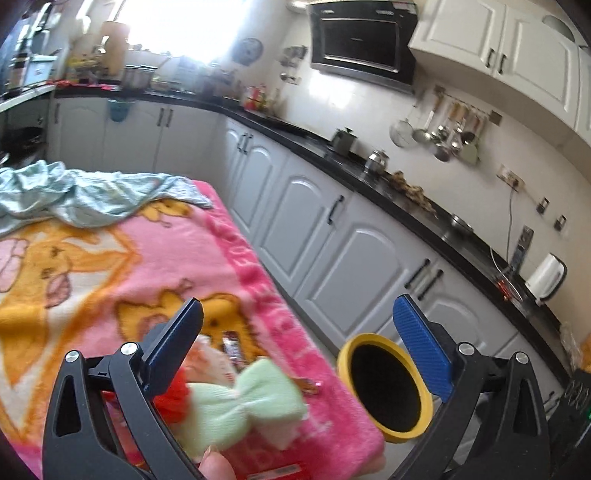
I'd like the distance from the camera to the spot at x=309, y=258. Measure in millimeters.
Roughly 1034 mm.
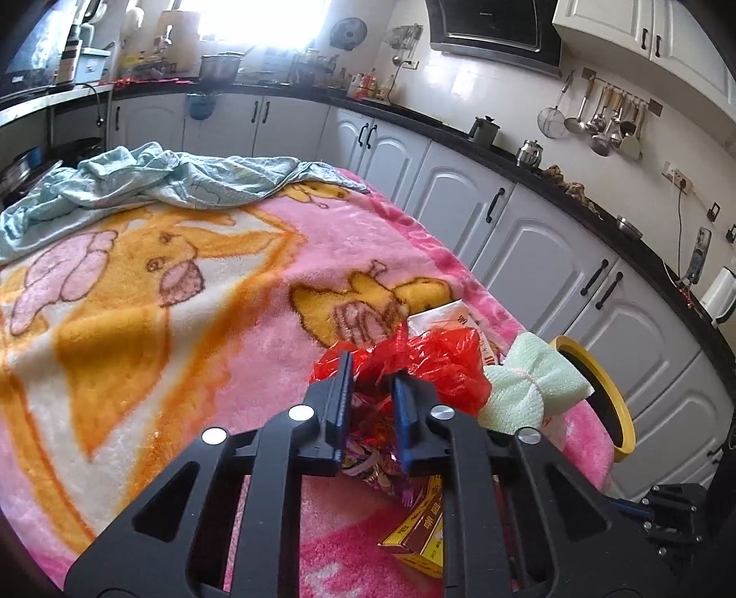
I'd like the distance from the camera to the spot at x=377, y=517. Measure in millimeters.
Roughly 135 mm.
